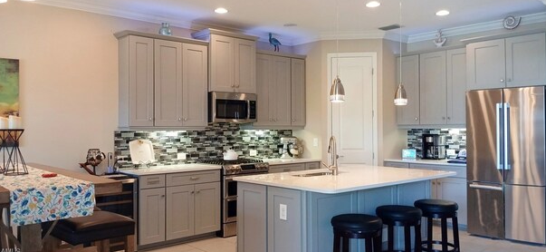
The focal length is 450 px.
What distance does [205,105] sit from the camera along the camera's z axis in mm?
5323

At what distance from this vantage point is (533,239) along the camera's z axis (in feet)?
15.5

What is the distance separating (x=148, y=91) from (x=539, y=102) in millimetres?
4124

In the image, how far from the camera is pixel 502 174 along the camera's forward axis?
4.88 meters

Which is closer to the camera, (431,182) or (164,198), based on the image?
(164,198)

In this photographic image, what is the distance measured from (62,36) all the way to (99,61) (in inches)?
17.0

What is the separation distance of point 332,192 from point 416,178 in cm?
111

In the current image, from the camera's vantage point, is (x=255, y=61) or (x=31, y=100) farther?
(x=255, y=61)

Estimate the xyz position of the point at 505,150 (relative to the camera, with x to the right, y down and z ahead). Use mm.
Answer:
(2507, 259, 4841)

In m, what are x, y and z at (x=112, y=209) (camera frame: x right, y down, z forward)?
(-1.57, 0.82, 4.35)

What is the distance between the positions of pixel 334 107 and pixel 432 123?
1.32 meters

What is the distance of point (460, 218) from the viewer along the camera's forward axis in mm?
5512

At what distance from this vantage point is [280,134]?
660 cm

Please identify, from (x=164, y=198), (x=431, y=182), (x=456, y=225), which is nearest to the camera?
(x=456, y=225)

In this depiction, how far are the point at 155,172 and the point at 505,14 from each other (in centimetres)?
439

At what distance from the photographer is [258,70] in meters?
5.96

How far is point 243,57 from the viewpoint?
5.62 m

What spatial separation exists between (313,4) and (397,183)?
2208 mm

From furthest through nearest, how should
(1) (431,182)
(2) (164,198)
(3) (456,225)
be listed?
(1) (431,182)
(2) (164,198)
(3) (456,225)

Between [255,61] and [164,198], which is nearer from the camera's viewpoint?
[164,198]

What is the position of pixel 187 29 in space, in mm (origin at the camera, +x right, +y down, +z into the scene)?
(-1051, -1190, 5499)

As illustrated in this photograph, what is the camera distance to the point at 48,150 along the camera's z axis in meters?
4.42

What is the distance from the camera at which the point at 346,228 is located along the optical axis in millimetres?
3175
